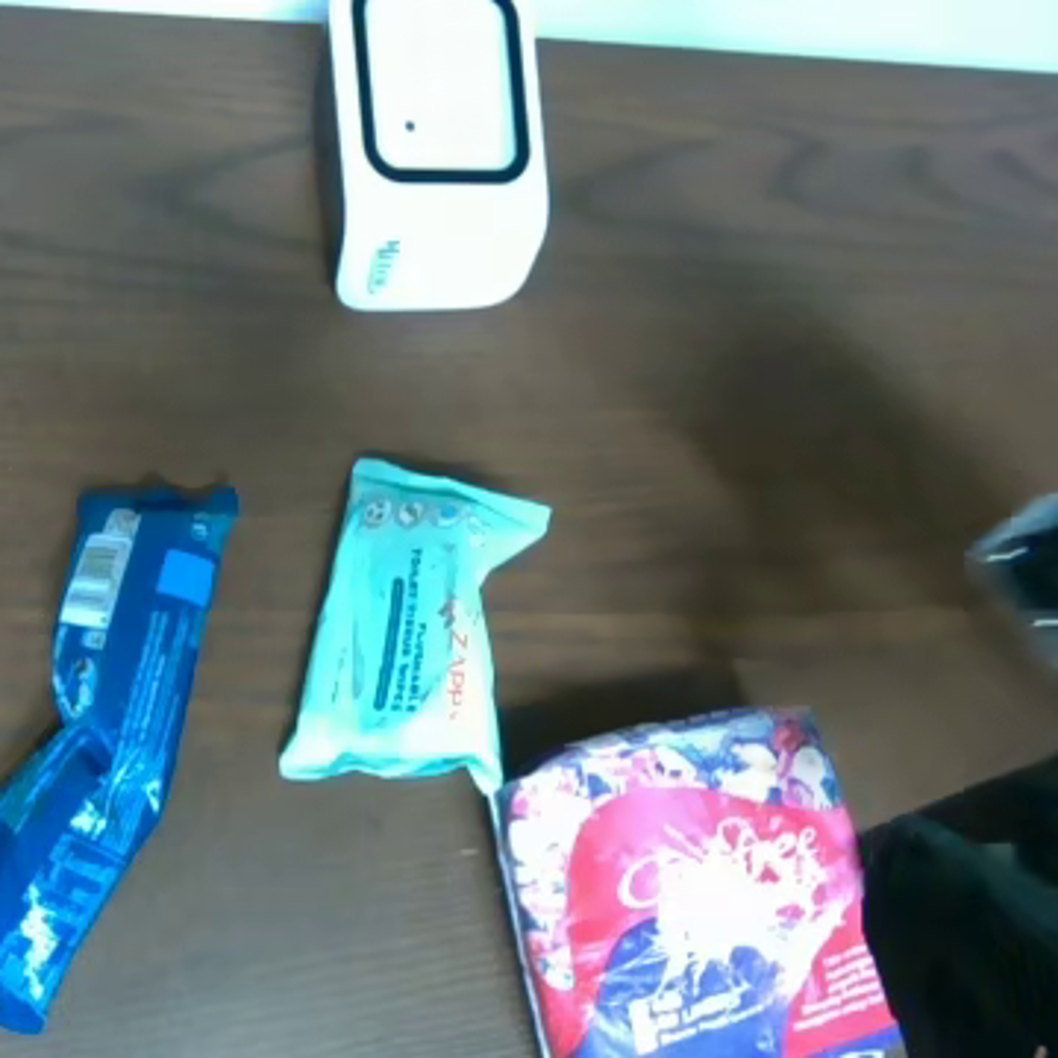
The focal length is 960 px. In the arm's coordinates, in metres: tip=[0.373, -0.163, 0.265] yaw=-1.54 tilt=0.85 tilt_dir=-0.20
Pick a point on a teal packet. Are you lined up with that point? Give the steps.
Teal packet: at (395, 721)
Going straight down, the gripper lands at: (207, 888)
Gap right in the picture ≈ 0.059 m
Gap up in the picture ≈ 0.057 m
Picture right, in the arm's axes = (cos(yaw), sin(yaw)) = (cos(-1.54), sin(-1.54)) = (0.031, -1.000)
Picture up, in the arm's axes = (-sin(yaw), cos(yaw)) = (1.000, 0.031)
Move = gap right · picture right + gap up · picture up = 0.059 · (0.031, -1.000) + 0.057 · (1.000, 0.031) = (0.059, -0.057) m
Goal = tip + move = (0.373, -0.163) + (0.059, -0.057) = (0.432, -0.220) m
Length of the move = √(0.059² + (-0.057)²) = 0.082 m
Lined up (within 0.02 m)? 0.082 ≥ 0.02, so no
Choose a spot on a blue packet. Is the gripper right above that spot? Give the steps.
Blue packet: at (63, 827)
Going straight down, the gripper lands at: (207, 888)
Gap right in the picture ≈ -0.049 m
Gap up in the picture ≈ 0.018 m
Picture right, in the arm's axes = (cos(yaw), sin(yaw)) = (cos(-1.54), sin(-1.54)) = (0.031, -1.000)
Picture up, in the arm's axes = (-sin(yaw), cos(yaw)) = (1.000, 0.031)
Move = gap right · picture right + gap up · picture up = -0.049 · (0.031, -1.000) + 0.018 · (1.000, 0.031) = (0.016, 0.050) m
Goal = tip + move = (0.373, -0.163) + (0.016, 0.050) = (0.389, -0.113) m
Length of the move = √(0.016² + 0.050²) = 0.052 m
Lined up (within 0.02 m)? 0.052 ≥ 0.02, so no
